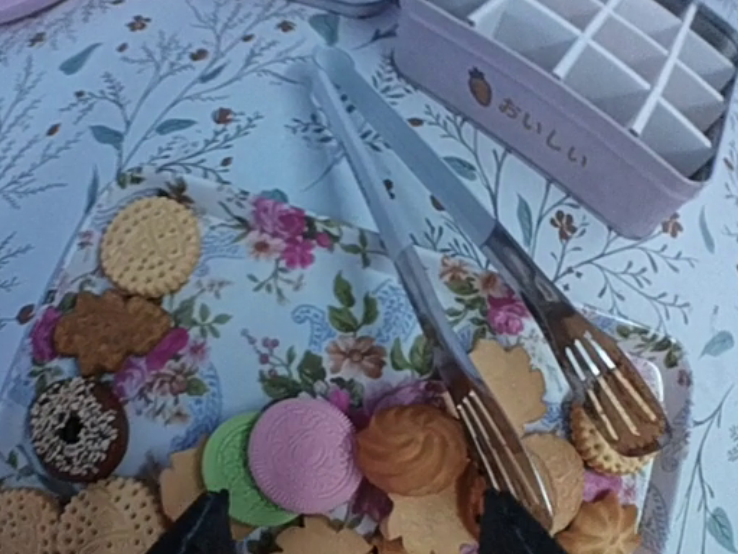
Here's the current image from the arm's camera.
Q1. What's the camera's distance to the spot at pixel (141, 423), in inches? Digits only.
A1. 7.3

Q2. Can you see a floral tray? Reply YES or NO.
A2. YES

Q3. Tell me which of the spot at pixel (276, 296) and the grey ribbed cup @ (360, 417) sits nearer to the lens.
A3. not in this picture

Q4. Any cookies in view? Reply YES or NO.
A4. YES

